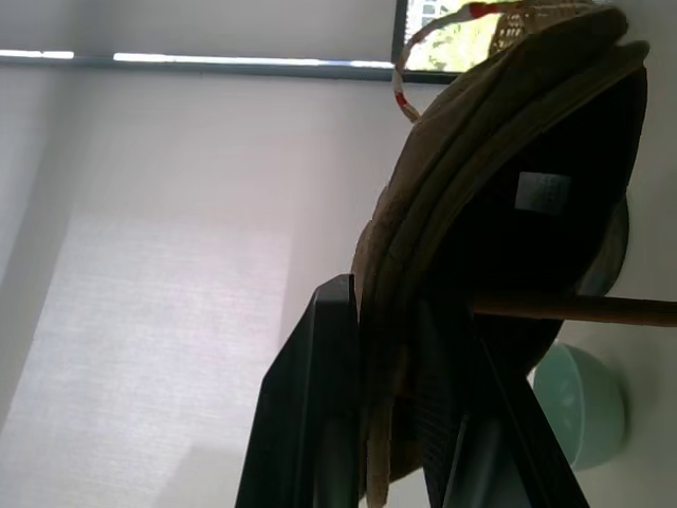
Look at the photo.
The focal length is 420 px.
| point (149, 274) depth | 27.4 inches. |
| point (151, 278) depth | 27.3 inches. |
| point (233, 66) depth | 31.1 inches. |
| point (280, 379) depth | 2.6 inches. |
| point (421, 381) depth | 3.1 inches. |
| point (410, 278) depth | 3.1 inches. |
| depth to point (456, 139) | 2.9 inches. |
